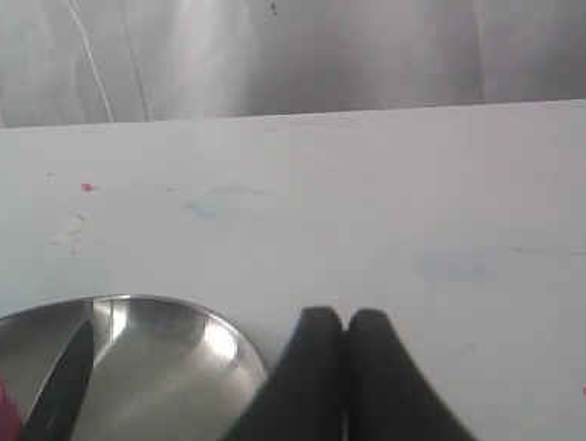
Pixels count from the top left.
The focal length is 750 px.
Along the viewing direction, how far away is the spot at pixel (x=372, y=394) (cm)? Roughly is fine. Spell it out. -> Nine centimetres
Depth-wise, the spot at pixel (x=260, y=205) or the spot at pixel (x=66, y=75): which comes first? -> The spot at pixel (x=260, y=205)
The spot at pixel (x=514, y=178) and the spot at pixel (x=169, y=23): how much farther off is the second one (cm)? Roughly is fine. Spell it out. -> Twenty-nine centimetres
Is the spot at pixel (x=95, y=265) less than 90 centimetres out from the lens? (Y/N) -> Y
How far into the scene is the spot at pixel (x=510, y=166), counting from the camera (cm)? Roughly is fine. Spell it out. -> Fifty-six centimetres
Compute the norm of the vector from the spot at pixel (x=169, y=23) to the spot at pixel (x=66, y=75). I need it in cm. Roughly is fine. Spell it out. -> Seventeen centimetres
